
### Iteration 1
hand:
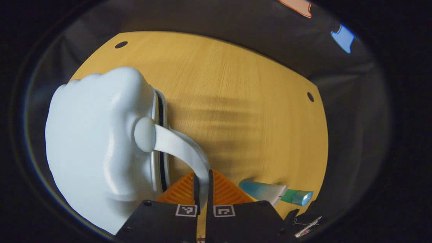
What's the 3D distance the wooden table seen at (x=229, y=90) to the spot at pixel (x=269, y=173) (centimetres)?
23.7 centimetres

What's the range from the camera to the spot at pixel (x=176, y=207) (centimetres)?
6.3 centimetres

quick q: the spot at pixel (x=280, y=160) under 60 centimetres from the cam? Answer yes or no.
Yes


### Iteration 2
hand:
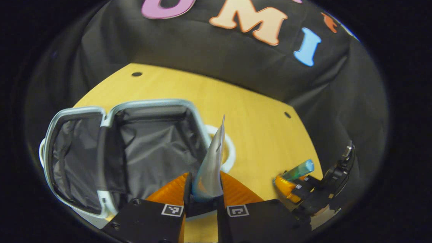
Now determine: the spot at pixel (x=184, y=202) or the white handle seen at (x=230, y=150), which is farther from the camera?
The white handle seen at (x=230, y=150)

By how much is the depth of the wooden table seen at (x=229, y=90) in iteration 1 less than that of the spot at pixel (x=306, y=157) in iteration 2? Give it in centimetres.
17.1 centimetres

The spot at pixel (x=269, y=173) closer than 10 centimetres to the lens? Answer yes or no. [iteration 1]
No

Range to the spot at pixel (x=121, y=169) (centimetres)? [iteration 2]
18.1 centimetres

